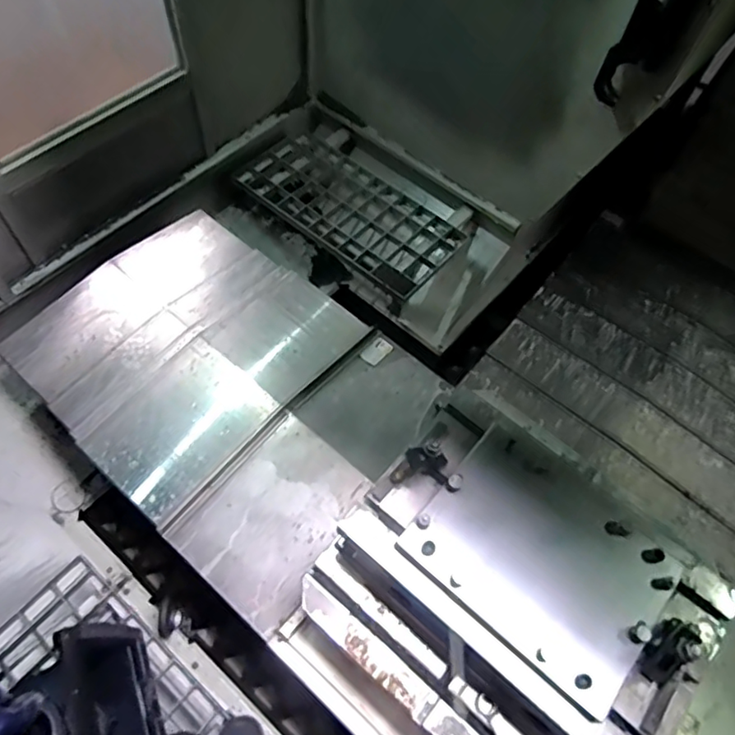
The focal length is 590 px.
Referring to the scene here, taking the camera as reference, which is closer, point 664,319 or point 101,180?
point 101,180

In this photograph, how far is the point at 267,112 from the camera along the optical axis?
6.503 ft

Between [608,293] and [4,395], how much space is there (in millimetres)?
1868

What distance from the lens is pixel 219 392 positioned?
139.5 cm

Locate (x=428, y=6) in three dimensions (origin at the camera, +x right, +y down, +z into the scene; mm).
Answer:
(177, -1045, 1699)

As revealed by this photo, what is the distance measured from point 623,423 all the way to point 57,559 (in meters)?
1.559

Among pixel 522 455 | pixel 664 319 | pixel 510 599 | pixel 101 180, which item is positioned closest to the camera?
pixel 510 599

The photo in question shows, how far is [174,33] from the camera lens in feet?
4.879

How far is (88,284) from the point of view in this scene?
5.074 ft

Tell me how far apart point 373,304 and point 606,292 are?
76.1 centimetres

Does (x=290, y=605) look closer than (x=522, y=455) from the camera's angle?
No

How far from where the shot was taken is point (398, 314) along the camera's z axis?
194.7cm

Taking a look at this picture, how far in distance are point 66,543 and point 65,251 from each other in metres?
0.801

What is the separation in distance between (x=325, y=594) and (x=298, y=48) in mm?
1696

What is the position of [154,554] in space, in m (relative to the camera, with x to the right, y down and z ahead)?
(-0.608, 0.535, 1.675)

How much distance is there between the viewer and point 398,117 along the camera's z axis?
1948 mm

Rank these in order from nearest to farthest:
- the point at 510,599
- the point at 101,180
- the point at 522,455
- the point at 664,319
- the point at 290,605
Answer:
the point at 510,599 → the point at 522,455 → the point at 290,605 → the point at 101,180 → the point at 664,319

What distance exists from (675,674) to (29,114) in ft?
5.665

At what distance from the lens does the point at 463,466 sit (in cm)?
101.9

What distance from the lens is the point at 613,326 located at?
1837 millimetres

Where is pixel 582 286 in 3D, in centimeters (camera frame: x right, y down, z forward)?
(70.4, -26.5, 192.1)

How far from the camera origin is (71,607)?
125.1 centimetres
